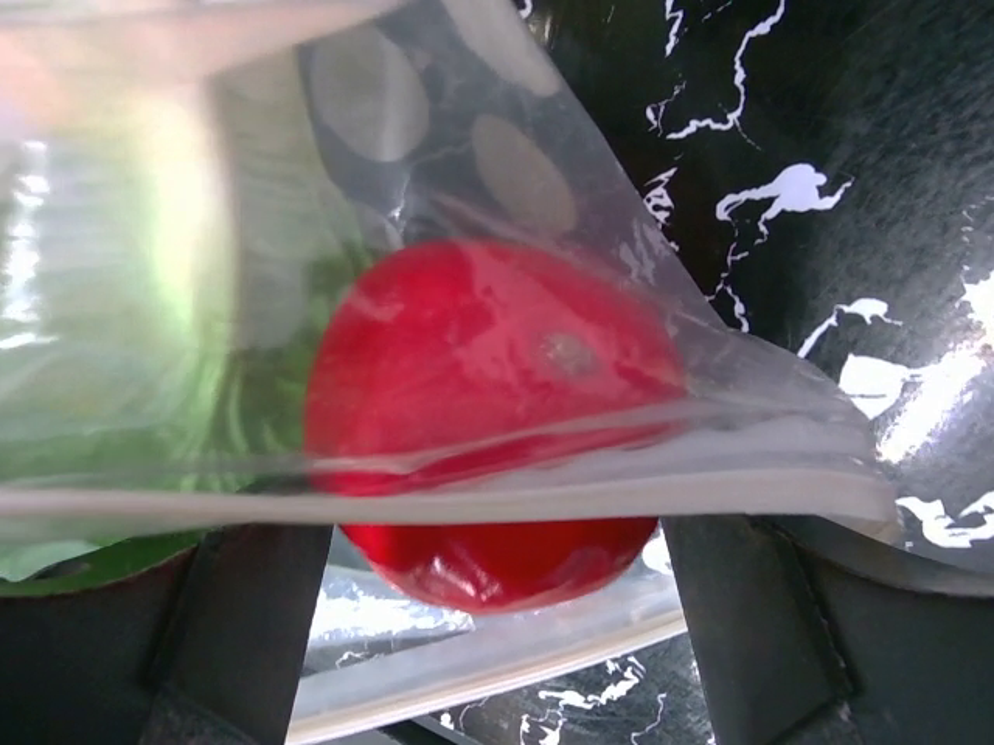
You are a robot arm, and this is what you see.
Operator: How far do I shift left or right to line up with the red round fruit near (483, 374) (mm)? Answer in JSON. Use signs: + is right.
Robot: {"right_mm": -2}
